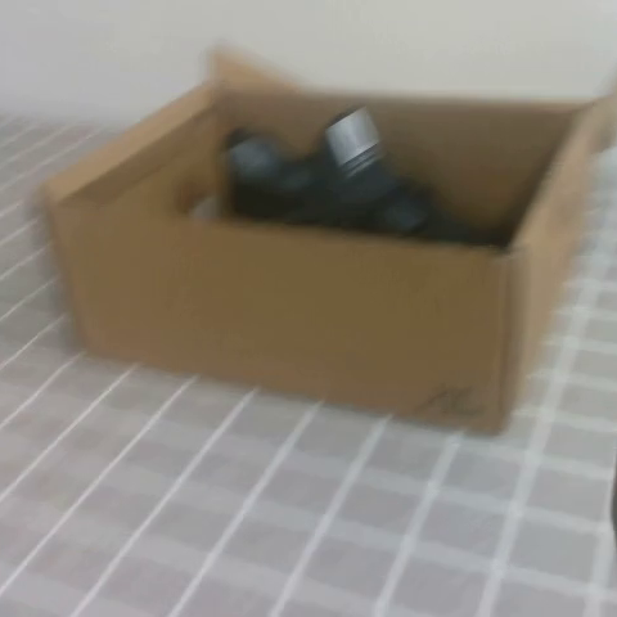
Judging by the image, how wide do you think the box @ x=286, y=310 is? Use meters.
About 0.349 meters

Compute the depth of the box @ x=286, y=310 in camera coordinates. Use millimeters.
About 475 millimeters

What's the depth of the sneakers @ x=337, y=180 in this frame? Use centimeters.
About 56.7 centimeters

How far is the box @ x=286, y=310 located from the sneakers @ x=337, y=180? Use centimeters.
About 13.6 centimeters

